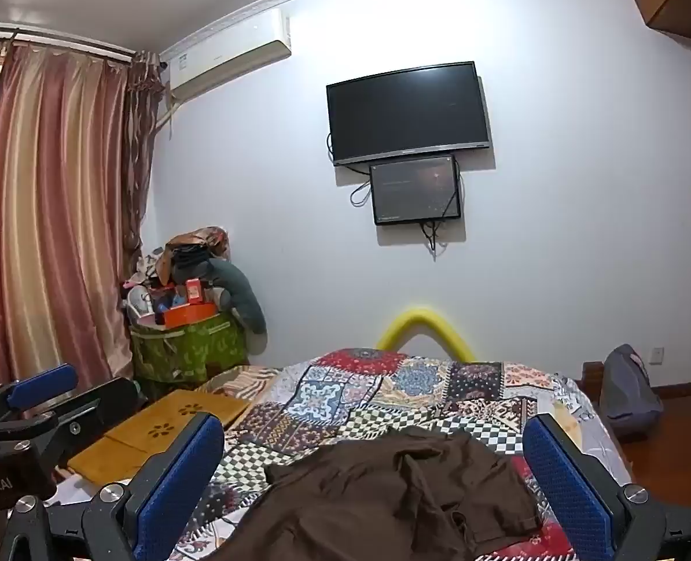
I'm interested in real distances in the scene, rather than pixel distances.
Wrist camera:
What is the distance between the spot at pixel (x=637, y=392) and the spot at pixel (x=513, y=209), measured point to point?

Approximately 3.2ft.

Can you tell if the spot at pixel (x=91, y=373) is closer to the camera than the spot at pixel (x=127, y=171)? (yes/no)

Yes.

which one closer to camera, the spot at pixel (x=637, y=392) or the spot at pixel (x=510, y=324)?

The spot at pixel (x=637, y=392).

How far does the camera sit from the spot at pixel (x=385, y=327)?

Approximately 5.7ft.

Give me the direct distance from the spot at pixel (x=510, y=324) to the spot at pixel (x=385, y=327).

Approximately 2.0ft.

